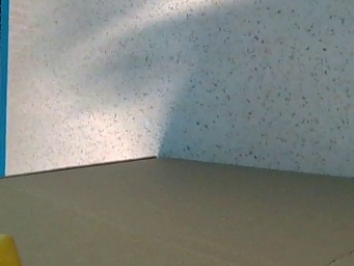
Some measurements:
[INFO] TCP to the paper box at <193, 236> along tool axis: 5 centimeters
